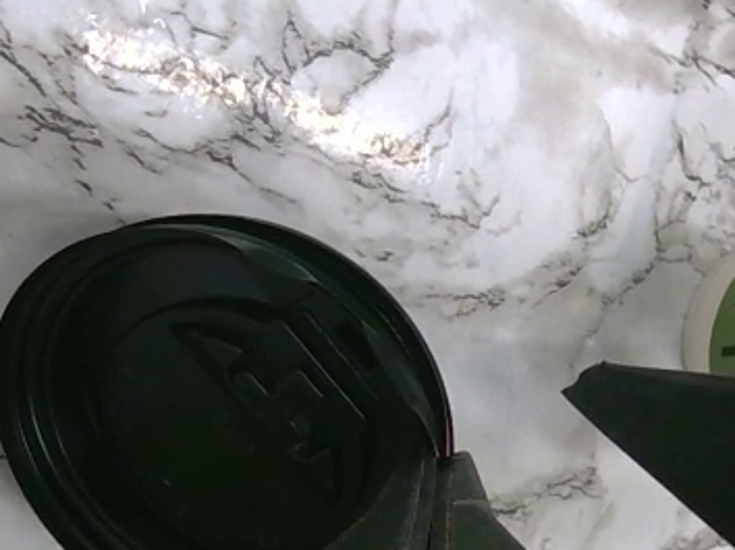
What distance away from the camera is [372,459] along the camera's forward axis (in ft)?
0.505

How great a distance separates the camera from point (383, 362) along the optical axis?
147 millimetres

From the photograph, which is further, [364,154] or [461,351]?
[461,351]

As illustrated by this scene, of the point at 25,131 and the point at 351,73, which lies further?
the point at 351,73

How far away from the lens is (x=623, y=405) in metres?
0.195

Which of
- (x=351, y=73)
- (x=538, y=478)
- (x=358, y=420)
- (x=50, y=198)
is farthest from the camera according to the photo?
(x=538, y=478)

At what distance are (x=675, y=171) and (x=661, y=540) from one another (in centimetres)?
16.5

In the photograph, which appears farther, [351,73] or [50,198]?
[351,73]

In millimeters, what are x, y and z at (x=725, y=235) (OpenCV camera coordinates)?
(145, -17, 318)

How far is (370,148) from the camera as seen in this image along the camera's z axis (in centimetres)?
21.7

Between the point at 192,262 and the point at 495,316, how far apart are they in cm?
12.4

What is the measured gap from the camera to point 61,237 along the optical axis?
0.589 feet

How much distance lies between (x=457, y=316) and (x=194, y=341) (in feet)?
0.346

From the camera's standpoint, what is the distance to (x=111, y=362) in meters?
0.169

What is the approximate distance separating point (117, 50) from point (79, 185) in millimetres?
29

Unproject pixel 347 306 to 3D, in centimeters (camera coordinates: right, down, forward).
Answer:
(-0.3, 0.6, 14.7)

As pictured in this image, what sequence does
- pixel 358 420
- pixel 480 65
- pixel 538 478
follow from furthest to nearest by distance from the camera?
pixel 538 478 > pixel 480 65 > pixel 358 420

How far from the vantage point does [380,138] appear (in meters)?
0.219

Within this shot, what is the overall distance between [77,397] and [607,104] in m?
0.183

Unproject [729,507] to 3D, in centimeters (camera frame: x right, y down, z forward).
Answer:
(9.2, 5.9, 19.2)

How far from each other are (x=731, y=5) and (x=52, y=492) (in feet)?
0.888

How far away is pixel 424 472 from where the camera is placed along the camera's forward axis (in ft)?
0.408

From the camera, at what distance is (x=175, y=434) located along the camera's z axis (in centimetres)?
16.9
